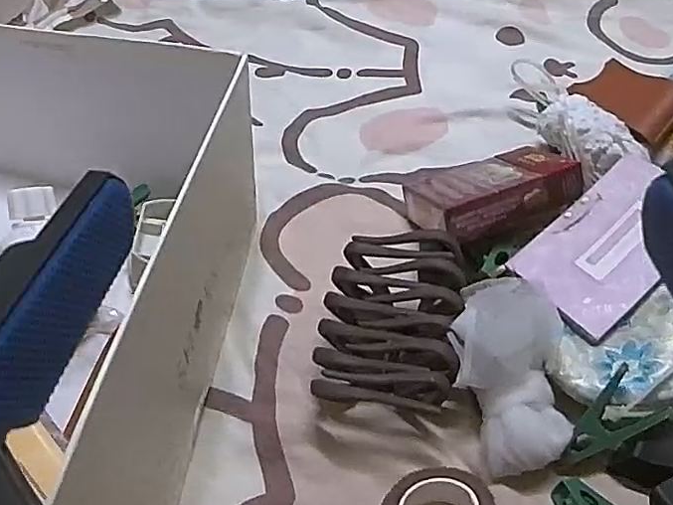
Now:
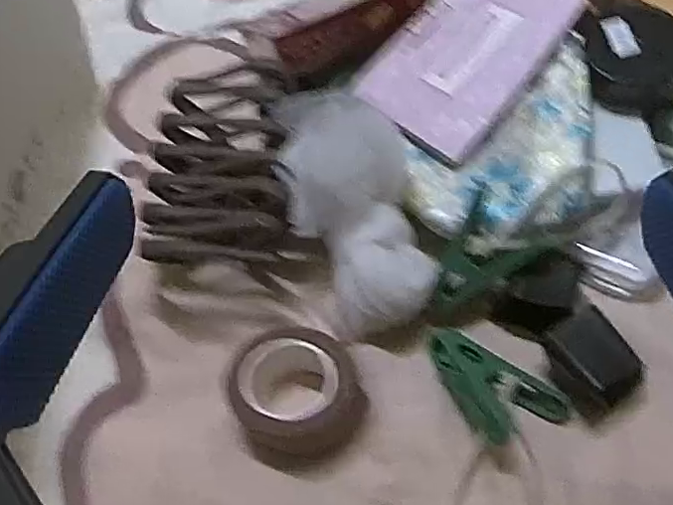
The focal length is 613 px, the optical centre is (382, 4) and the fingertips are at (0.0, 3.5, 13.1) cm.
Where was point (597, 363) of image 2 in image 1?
out of view
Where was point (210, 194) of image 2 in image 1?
[383, 348]
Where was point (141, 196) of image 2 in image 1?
[310, 337]
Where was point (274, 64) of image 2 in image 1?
[443, 234]
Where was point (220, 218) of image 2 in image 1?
[391, 370]
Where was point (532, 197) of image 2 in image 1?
[659, 376]
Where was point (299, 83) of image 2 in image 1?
[464, 253]
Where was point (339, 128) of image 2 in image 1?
[513, 310]
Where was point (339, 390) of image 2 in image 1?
out of view
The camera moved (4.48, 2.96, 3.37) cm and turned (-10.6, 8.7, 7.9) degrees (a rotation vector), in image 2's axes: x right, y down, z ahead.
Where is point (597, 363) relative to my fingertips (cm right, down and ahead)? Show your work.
In image 1: out of view, so can't triangulate
Depth ≈ 15.4 cm
Right of the camera ≈ 6.5 cm
Down from the camera ≈ 10.9 cm
From the fingertips = (right, down, depth) - fingertips = (6.5, 10.9, 15.4) - (0.0, 3.5, 13.1) = (6.5, 7.4, 2.3) cm
Between the fingers? no
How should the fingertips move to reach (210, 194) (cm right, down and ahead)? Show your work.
In image 1: (383, 348)
Lens distortion: too large to triangulate
Depth ≈ 20.9 cm
Right of the camera ≈ -6.3 cm
Down from the camera ≈ 6.9 cm
From the fingertips = (right, down, depth) - fingertips = (-6.3, 6.9, 20.9) - (0.0, 3.5, 13.1) = (-6.3, 3.4, 7.8) cm
Between the fingers? no
